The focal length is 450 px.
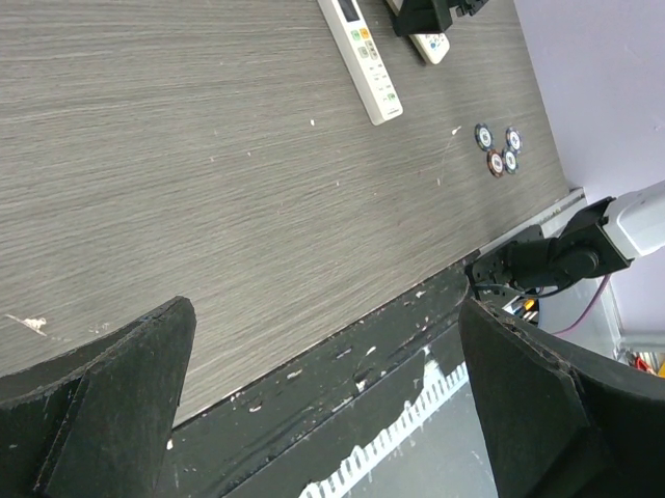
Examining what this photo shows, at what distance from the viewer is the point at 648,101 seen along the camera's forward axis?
2.231 feet

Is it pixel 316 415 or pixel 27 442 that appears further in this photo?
pixel 316 415

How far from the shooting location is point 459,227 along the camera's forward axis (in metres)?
0.552

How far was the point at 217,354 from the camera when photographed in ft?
1.106

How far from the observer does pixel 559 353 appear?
9.4cm

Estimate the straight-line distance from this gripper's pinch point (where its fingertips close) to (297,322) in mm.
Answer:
242

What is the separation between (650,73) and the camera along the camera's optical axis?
66.6cm

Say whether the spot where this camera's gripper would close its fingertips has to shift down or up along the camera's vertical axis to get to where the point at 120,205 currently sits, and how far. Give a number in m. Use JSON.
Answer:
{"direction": "up", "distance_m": 0.048}

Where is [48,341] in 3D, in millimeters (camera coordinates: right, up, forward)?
(-172, -56, 273)

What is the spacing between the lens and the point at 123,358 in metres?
0.098

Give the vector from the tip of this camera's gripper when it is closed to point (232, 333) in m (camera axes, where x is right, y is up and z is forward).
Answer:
(-0.077, -0.047, 0.198)

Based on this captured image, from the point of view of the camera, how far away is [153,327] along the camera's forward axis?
12.1 cm

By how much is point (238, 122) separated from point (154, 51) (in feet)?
0.263

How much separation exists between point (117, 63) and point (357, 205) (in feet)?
0.777

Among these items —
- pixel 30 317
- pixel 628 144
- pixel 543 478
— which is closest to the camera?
pixel 543 478

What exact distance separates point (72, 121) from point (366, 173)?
0.264m

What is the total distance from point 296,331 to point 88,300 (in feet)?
0.528

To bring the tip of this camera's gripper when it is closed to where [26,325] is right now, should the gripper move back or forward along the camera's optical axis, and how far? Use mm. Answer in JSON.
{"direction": "forward", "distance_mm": 118}

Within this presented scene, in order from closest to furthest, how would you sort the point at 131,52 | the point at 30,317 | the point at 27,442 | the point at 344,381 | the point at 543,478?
the point at 27,442
the point at 543,478
the point at 30,317
the point at 131,52
the point at 344,381

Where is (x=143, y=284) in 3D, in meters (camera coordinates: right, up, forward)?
(-0.130, -0.025, 0.312)

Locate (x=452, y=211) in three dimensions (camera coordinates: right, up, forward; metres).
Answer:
(0.147, 0.046, 0.546)

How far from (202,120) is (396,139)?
0.227m

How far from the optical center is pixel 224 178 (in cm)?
36.2

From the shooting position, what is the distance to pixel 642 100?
0.685 metres

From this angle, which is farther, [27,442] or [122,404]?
[122,404]

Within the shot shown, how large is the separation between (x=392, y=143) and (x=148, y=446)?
434 mm
